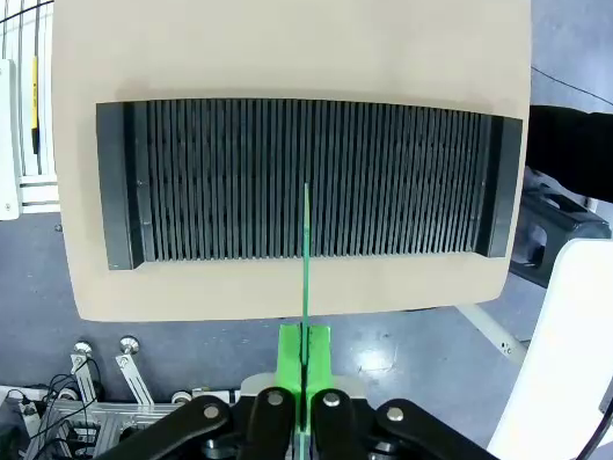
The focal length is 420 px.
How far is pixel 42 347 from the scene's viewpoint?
4.555 ft

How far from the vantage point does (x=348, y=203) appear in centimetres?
47.0

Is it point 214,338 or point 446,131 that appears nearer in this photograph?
point 446,131

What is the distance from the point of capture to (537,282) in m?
1.36

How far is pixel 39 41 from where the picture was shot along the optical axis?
47.3 cm

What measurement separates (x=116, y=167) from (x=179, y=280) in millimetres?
161

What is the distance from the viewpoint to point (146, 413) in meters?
1.43

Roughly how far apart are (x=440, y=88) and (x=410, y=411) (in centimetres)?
45.3

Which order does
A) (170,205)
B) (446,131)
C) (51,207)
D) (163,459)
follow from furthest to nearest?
(51,207), (446,131), (170,205), (163,459)

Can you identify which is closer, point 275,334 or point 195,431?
point 195,431

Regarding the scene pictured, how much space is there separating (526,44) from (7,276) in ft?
5.59

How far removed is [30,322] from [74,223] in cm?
127.5

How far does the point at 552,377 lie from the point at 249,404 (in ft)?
2.59

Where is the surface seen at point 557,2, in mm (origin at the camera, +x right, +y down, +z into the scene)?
(1064, -958, 1333)

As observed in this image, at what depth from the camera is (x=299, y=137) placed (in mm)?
441

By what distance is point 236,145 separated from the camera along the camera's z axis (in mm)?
429

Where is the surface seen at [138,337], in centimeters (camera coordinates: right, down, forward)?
(-63.8, 40.9, 145.3)

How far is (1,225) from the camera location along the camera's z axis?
1233 mm

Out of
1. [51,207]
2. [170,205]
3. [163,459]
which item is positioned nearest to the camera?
[163,459]

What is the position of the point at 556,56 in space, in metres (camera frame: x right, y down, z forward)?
(1.040, -0.722, 1.396)

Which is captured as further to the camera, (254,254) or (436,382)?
(436,382)

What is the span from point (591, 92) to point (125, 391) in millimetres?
2403

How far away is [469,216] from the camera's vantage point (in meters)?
0.50
